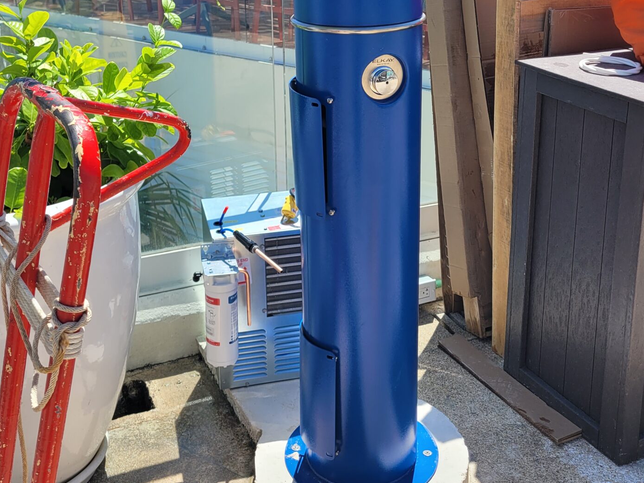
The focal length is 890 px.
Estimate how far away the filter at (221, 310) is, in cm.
226.0
